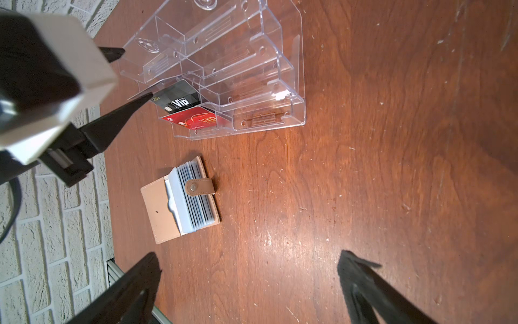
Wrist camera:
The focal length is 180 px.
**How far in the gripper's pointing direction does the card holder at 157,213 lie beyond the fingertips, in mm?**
194mm

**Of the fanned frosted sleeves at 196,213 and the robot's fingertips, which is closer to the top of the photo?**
the fanned frosted sleeves at 196,213

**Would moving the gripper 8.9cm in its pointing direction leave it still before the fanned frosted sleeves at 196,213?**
yes

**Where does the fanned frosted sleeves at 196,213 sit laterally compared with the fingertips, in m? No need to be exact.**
0.08m to the left

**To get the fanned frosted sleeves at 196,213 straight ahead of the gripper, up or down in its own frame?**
down

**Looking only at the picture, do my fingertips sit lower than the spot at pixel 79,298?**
no

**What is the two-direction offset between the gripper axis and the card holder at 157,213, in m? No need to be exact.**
0.17m to the left, 0.14m down

